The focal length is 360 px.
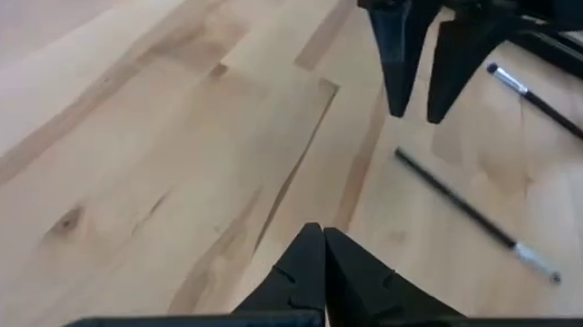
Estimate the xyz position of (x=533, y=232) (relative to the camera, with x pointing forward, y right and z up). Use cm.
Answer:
(26.1, 17.8, -5.1)

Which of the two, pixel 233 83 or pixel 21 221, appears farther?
pixel 233 83

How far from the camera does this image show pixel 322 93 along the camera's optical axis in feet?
0.92

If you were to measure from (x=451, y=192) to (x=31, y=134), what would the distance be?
0.26 metres

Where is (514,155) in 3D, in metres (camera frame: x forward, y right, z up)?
(0.315, 0.196, 0.007)

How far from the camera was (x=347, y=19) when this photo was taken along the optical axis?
368 millimetres

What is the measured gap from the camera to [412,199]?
0.24 m

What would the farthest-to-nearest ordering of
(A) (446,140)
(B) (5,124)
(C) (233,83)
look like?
(A) (446,140)
(C) (233,83)
(B) (5,124)

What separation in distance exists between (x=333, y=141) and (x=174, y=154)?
0.11 meters

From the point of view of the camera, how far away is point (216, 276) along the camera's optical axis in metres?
0.17

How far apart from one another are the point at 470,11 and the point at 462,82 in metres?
0.04

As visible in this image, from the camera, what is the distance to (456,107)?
1.087 feet

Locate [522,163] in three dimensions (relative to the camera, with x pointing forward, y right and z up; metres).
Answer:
(0.312, 0.201, 0.000)

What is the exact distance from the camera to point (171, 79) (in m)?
0.24

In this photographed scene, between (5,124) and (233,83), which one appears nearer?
(5,124)

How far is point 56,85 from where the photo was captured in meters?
0.21

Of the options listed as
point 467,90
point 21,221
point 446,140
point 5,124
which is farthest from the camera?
point 467,90

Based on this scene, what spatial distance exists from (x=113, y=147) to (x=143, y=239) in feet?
0.19

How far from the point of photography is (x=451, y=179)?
0.27m

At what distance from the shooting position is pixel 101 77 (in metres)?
0.22

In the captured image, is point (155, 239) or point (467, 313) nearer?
point (155, 239)

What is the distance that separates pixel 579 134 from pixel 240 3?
1.202 feet

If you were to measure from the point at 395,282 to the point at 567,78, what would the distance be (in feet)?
1.74
